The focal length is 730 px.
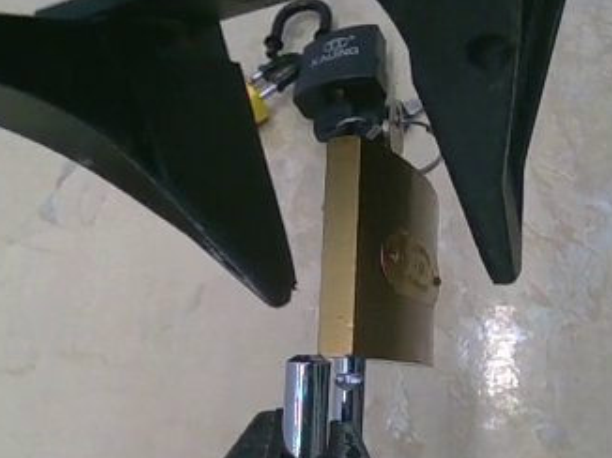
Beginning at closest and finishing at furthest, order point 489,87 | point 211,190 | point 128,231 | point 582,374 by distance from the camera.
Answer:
point 489,87 < point 211,190 < point 582,374 < point 128,231

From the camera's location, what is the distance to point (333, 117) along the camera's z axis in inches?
17.51

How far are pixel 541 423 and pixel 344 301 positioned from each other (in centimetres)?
20.5

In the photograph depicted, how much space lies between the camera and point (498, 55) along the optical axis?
0.128 metres

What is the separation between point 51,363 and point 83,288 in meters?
0.053

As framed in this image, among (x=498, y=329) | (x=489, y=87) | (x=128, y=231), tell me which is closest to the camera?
(x=489, y=87)

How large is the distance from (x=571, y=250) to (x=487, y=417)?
96 millimetres

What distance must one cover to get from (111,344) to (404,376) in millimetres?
191

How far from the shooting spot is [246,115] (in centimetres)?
20.8

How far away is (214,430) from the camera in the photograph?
392mm

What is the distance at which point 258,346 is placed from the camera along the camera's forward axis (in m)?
0.408

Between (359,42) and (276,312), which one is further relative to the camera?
(359,42)

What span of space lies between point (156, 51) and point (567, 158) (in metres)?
0.275

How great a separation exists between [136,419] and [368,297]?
29.1 centimetres

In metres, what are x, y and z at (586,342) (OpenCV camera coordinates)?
(0.133, 0.053, 0.335)

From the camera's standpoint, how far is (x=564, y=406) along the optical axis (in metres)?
0.324

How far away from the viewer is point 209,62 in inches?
7.74

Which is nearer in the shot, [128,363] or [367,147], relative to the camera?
[367,147]

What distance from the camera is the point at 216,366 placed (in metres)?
0.412

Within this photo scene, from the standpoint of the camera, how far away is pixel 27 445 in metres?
0.438

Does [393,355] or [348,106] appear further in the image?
[348,106]

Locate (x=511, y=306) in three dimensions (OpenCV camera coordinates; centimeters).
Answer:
(10.3, 3.9, 36.0)

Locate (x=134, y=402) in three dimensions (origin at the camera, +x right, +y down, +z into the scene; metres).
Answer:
(-0.100, 0.101, 0.422)
